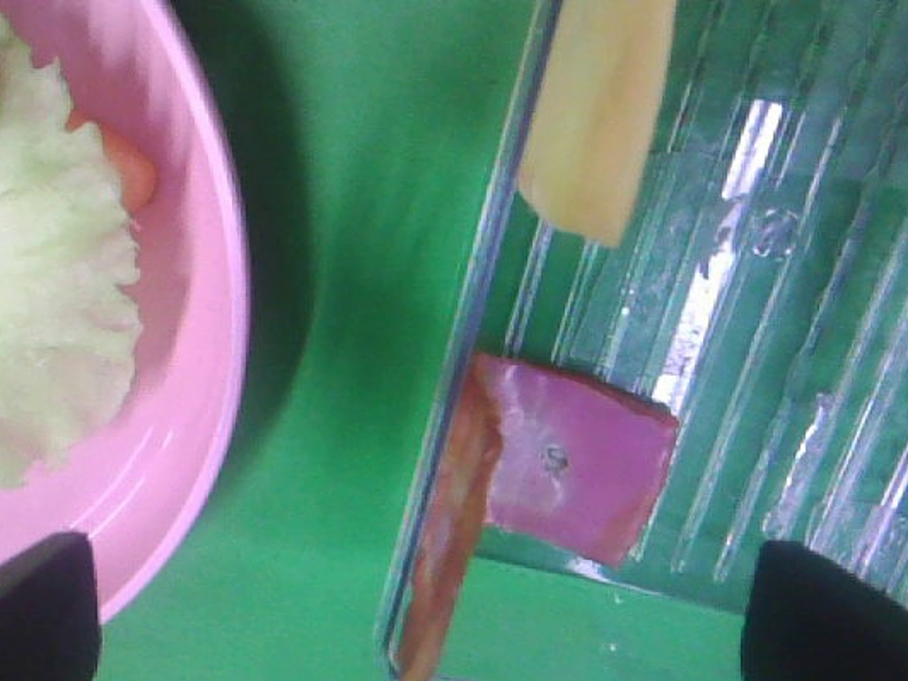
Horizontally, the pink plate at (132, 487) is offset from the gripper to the left.
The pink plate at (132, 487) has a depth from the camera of 19.5 cm.
